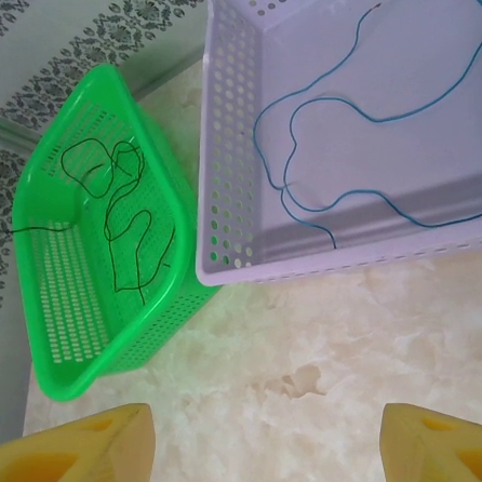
Is the lilac basket located at (233,142) on the gripper's right or left side? left
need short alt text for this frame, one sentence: Two plastic baskets with loose wires in them sit on a marbled surface, seen from above a gripper.
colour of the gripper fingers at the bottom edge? Yellow
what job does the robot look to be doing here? Probably sorting wires into baskets
Distance the end effector must still advance to come level with the lilac basket located at (233,142)? 36.9 cm
